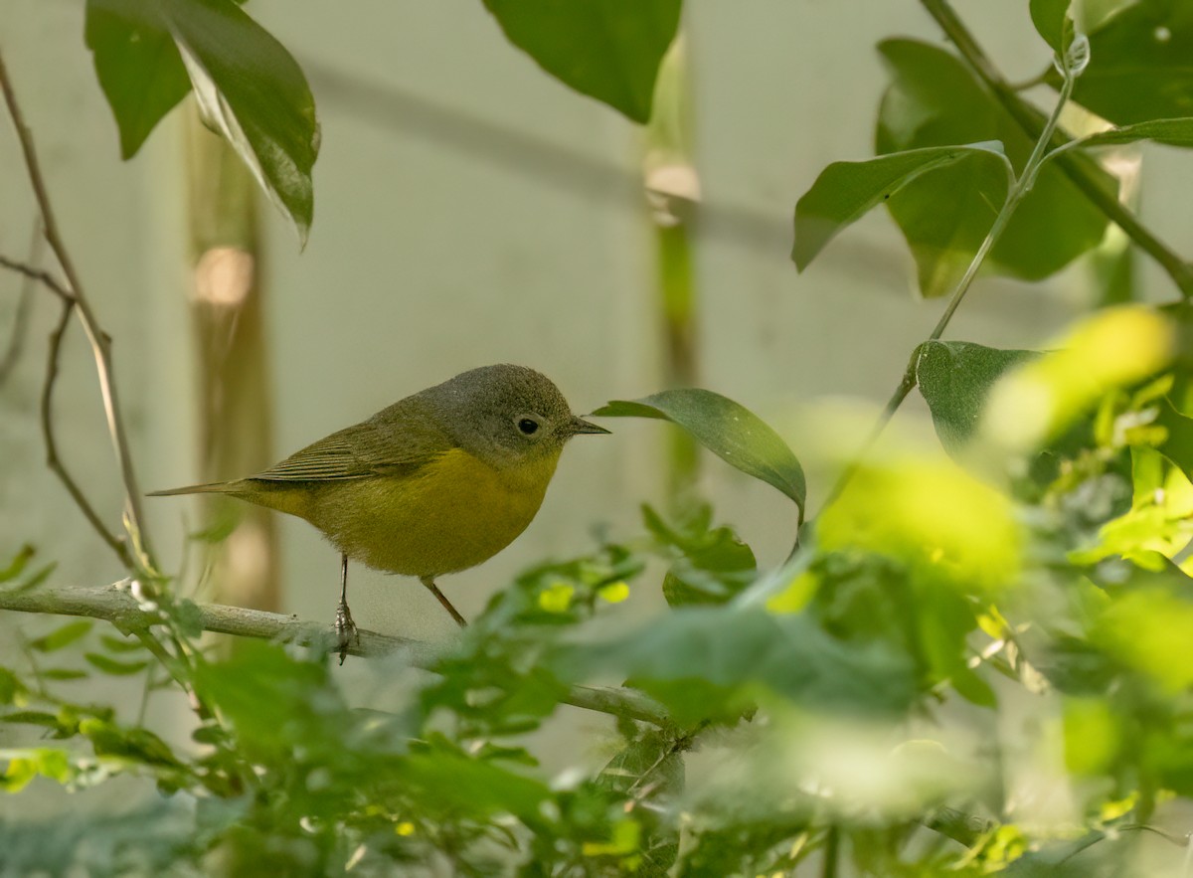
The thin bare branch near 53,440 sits 47.7 centimeters from the camera.
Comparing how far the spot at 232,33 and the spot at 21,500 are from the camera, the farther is the spot at 21,500.
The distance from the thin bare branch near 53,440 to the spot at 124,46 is 13.9 centimeters.
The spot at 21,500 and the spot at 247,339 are 10.5 centimeters apart.
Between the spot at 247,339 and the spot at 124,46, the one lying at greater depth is the spot at 247,339.
